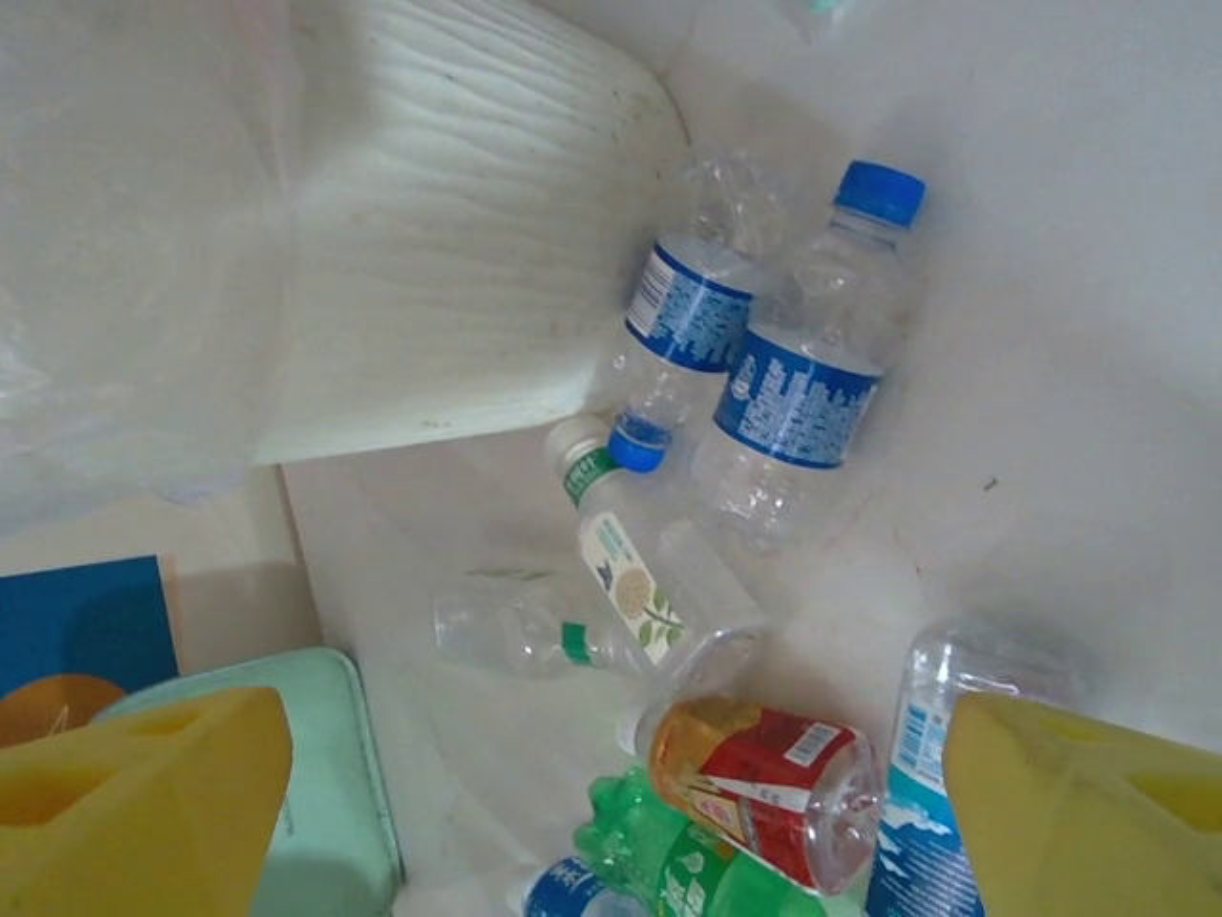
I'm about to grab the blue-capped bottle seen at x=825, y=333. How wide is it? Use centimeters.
5.4
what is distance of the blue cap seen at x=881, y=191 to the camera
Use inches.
10.7
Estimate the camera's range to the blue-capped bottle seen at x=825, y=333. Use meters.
0.274
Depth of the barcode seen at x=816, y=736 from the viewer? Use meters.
0.312
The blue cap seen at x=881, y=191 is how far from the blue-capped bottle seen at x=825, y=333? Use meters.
0.055
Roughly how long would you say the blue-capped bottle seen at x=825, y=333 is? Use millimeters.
145
